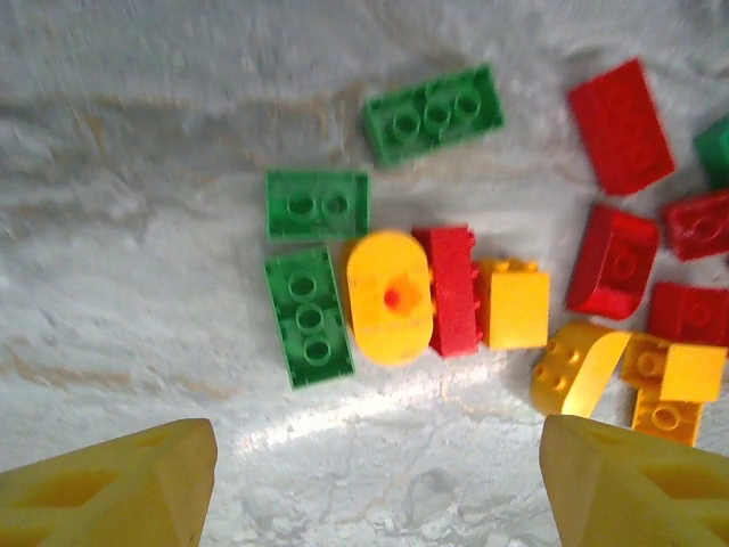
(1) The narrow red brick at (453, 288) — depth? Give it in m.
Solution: 0.214 m
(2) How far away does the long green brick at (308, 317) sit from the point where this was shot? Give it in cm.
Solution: 21.8 cm
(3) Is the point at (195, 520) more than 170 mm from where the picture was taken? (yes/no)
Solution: no
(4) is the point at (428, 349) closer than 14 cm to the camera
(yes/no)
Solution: no
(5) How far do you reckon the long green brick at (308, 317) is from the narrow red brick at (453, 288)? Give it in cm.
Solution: 7.2 cm
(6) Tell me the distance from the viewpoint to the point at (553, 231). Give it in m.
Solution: 0.254 m
